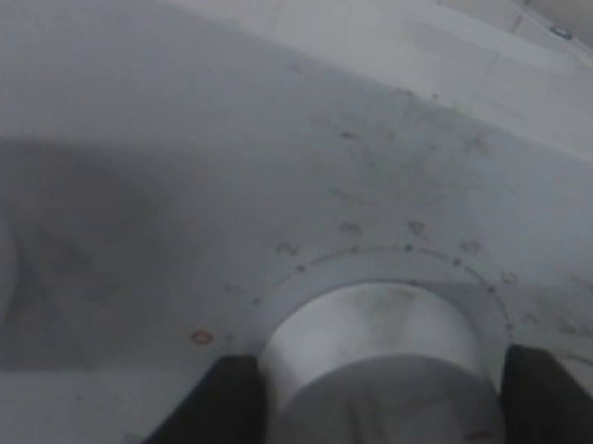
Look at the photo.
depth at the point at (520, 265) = 5 in
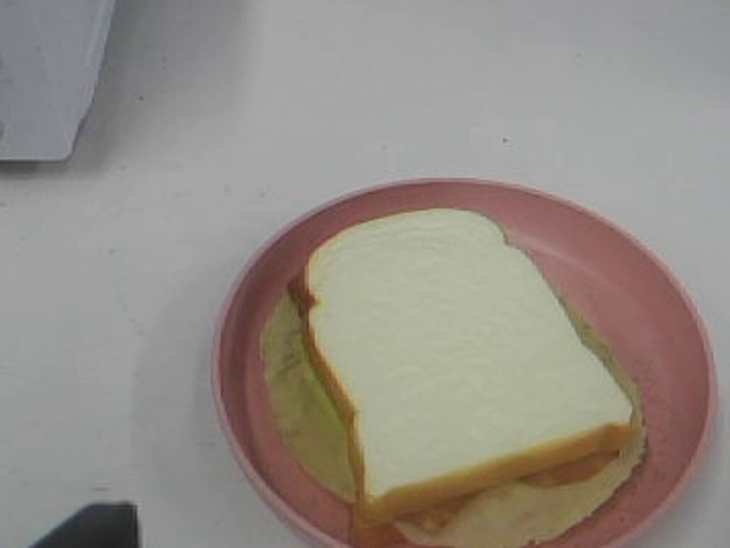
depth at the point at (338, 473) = 15 in
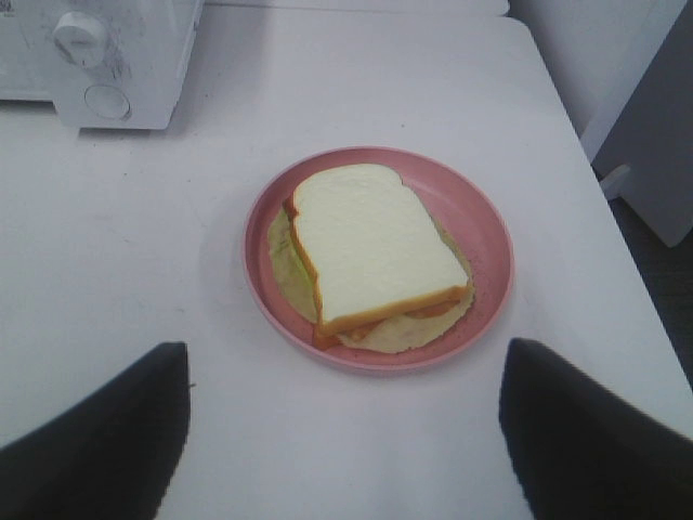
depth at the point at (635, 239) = 52 in
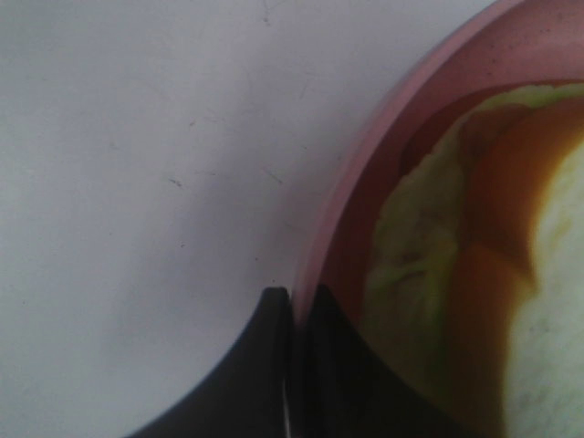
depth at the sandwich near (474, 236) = 5 in
